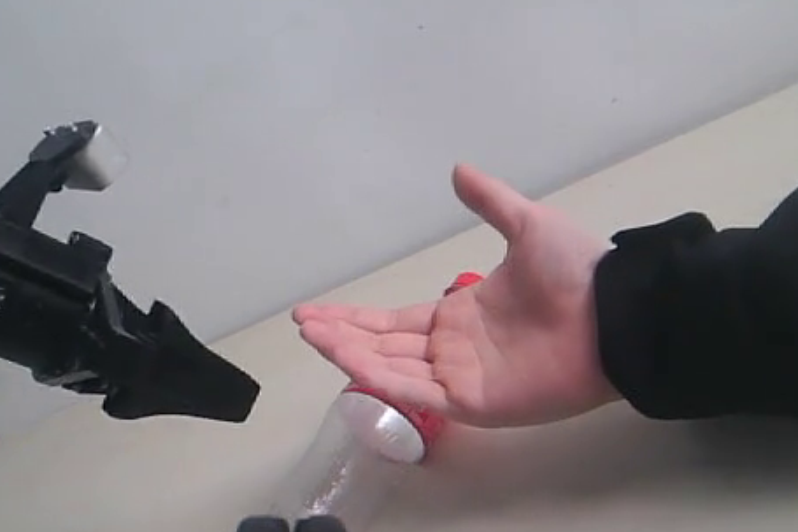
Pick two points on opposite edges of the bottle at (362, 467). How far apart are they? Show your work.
Actual span: about 5.7 cm
Endpoints: (314, 438), (396, 489)
Apparent span = sqrt((396 - 314)^2 + (489 - 438)^2) = 97 px
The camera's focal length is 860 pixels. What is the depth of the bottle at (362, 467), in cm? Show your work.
Depth = focal length * actual span / apparent span = 860 * 5.7 / 97 = 50.5 cm
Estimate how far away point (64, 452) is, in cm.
91.9
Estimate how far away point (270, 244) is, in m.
0.81
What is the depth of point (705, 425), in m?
0.41
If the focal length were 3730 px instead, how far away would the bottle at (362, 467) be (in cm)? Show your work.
Depth = focal length * actual span / apparent span = 3730 * 5.7 / 97 = 219.2 cm
